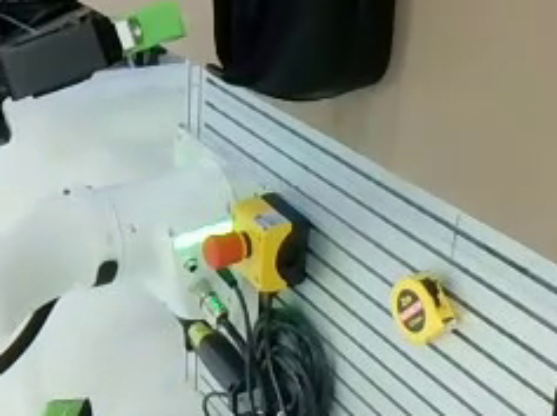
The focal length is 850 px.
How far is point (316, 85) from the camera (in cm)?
50.2
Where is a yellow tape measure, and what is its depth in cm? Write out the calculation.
Pixel: (421, 306)
Endpoints: (400, 278), (441, 335)
Size in pixels = √((441 - 400)² + (335 - 278)²) = 70 px
True size ≈ 6.2 cm
Depth = focal length · true size / size in pixels = 850 · 6.2 / 70 = 75.3 cm
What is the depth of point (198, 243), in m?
0.966
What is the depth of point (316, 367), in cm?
93.1
